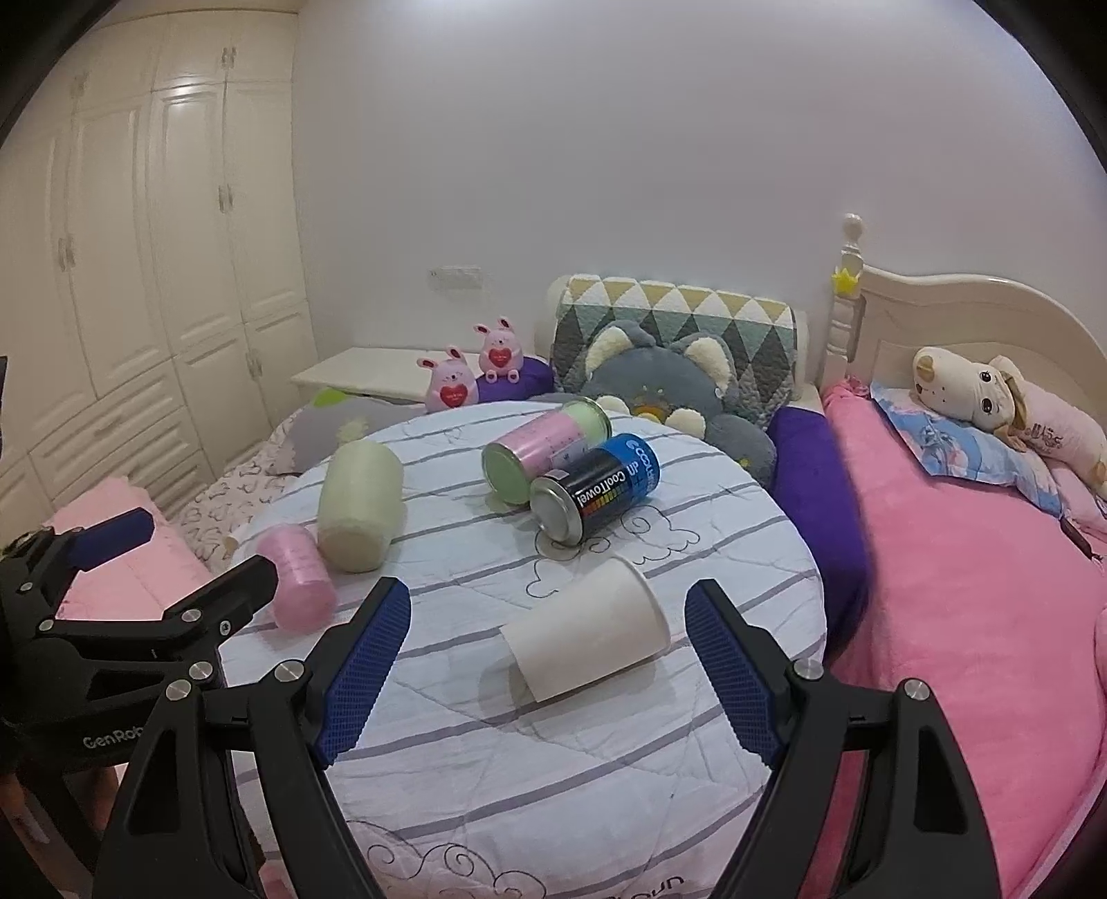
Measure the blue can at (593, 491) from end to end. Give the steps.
Actual size ~ 12.2 cm
Edge pixels: (539, 521), (656, 457)
Apparent size = sqrt((656 - 539)**2 + (521 - 457)**2) = 133 px
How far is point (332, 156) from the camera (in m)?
1.300
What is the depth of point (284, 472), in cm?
122.3
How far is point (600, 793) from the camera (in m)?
0.184
